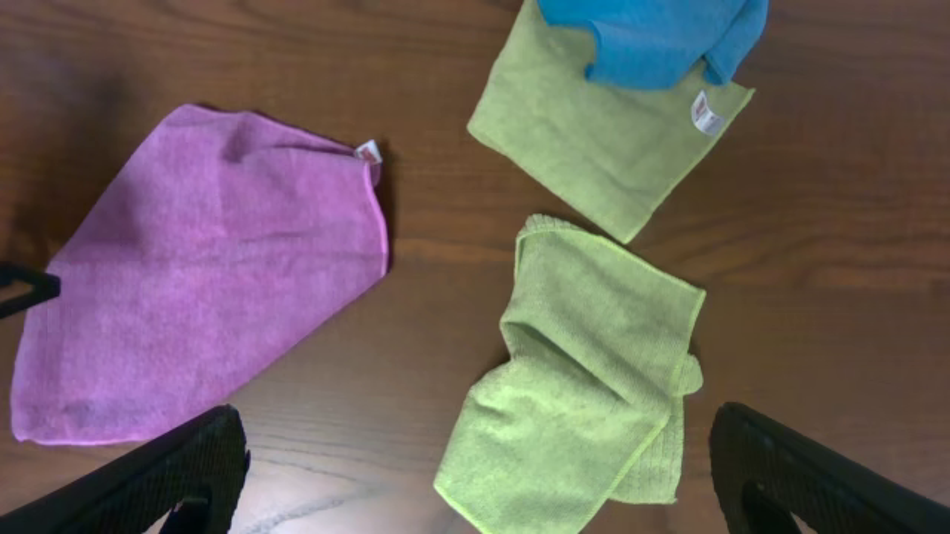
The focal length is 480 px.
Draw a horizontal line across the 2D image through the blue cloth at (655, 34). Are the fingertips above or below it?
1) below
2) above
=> 1)
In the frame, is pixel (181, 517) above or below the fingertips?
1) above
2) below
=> 2)
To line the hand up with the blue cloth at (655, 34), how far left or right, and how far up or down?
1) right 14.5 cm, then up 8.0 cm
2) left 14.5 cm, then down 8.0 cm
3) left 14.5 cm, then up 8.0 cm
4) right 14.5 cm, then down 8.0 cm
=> 1)
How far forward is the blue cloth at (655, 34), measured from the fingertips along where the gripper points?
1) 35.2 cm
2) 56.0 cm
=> 1)
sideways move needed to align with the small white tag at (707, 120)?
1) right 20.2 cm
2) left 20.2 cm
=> 1)
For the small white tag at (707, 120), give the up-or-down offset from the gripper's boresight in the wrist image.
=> Up 1.2 cm
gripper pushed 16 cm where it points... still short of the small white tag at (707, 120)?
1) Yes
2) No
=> 1)
